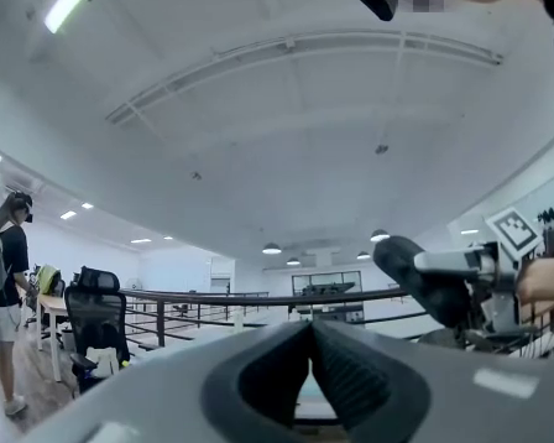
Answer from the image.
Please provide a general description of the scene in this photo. The photo shows a wide, distorted view of a bright indoor space with a white ceiling, hanging lamps and a dark railing. A person wearing a dark top and pale shorts is at the left, near a black office chair and a table. Dark gripper fingers are at the bottom centre, and a mechanical device bearing a patterned marker is at the right.
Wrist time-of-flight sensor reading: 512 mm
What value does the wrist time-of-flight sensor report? The wrist time-of-flight sensor reports 512 mm.
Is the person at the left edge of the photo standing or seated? The person at the left edge is standing.
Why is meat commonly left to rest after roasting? Resting allows the juices to settle within the meat, so that less liquid is lost when it is carved.
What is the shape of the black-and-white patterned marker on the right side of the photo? The patterned marker is square.
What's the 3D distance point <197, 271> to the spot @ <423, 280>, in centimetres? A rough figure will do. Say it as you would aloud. seven hundred eighty-two centimetres
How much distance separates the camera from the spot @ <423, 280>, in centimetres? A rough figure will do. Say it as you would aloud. twenty centimetres
